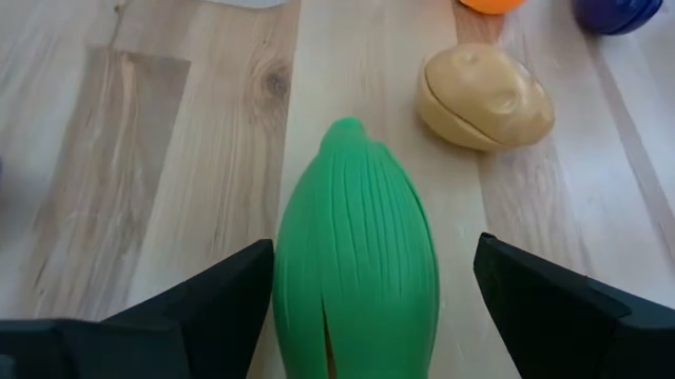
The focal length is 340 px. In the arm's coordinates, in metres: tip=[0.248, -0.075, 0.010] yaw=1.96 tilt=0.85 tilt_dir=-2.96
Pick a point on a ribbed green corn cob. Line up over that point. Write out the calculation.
Ribbed green corn cob: at (357, 269)
Where the gripper would land: (372, 252)
Gap right in the image ≈ -0.011 m
Gap up in the image ≈ -0.011 m
Image right, in the arm's axes = (cos(yaw), sin(yaw)) = (cos(1.96), sin(1.96)) = (-0.379, 0.925)
Image up, in the arm's axes = (-sin(yaw), cos(yaw)) = (-0.925, -0.379)
Move = gap right × image right + gap up × image up = -0.011 × (-0.379, 0.925) + (-0.011) × (-0.925, -0.379) = (0.014, -0.006) m
Goal = tip + move = (0.248, -0.075) + (0.014, -0.006) = (0.262, -0.081) m
Length of the move = √(0.014² + (-0.006)²) = 0.015 m
Lined up to begin with (within 0.02 m)? 0.015 < 0.02, so yes
